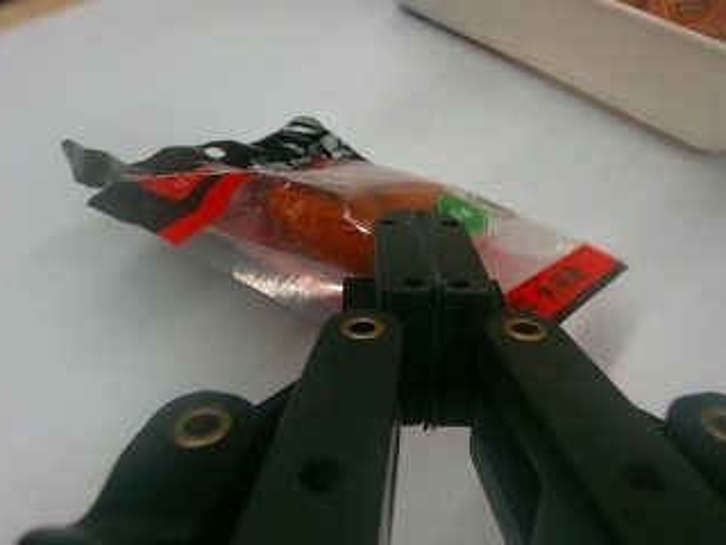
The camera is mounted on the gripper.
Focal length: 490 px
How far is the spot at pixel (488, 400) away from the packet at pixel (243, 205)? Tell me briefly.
Looks like 8.0 cm.

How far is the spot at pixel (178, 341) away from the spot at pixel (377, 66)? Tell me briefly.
Looks like 18.1 cm.

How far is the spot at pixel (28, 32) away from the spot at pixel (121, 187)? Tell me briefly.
Looks like 21.8 cm.

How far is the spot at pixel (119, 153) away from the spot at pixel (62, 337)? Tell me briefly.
Looks like 9.4 cm.

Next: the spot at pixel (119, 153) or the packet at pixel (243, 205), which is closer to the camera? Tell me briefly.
The packet at pixel (243, 205) is nearer the lens.

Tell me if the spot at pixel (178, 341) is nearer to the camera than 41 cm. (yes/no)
Yes.

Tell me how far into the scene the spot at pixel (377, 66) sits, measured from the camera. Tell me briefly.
Depth: 26.7 cm.

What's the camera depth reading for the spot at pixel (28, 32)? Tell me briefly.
The spot at pixel (28, 32) sits about 28.9 cm away.

